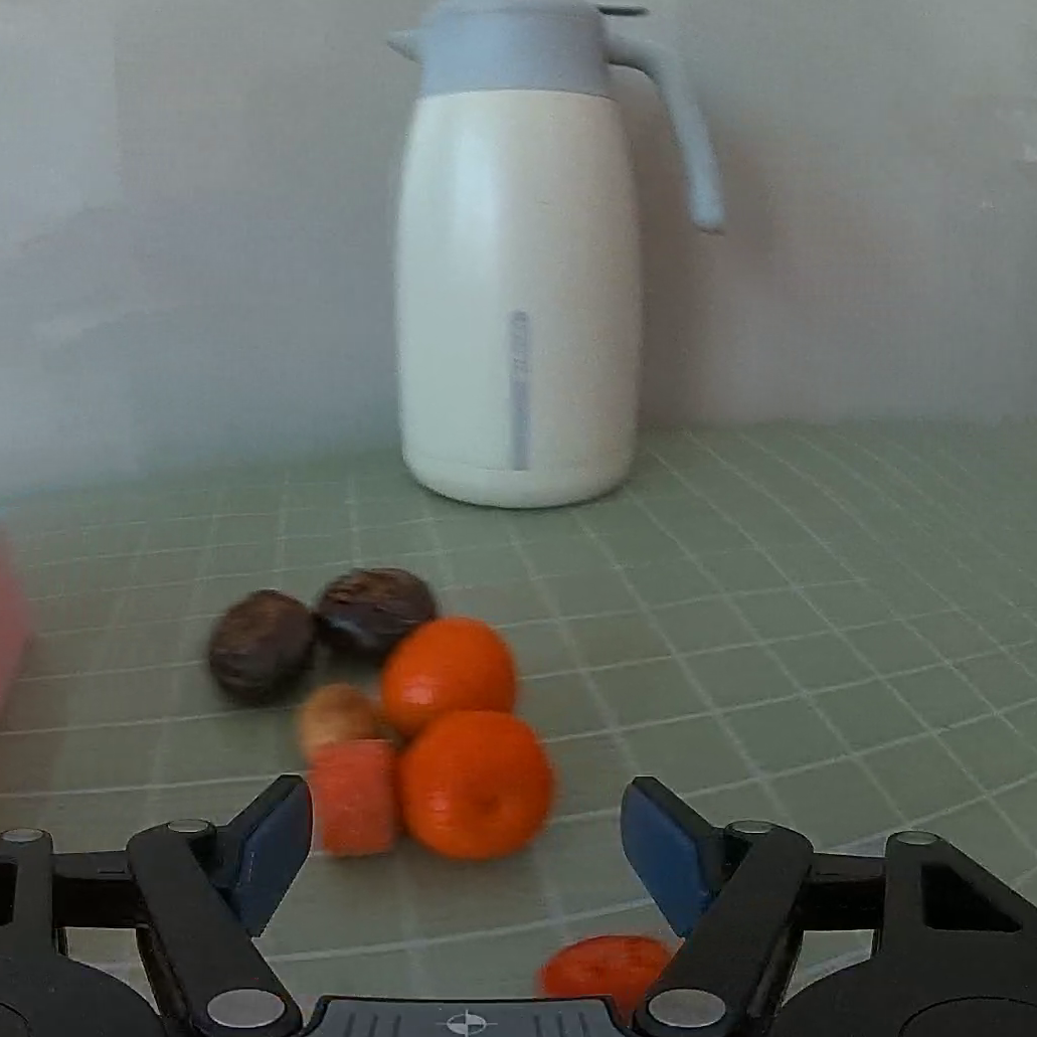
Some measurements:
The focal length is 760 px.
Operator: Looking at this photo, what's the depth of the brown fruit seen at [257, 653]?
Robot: About 24.2 cm.
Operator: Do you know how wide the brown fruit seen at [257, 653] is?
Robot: About 3.9 cm.
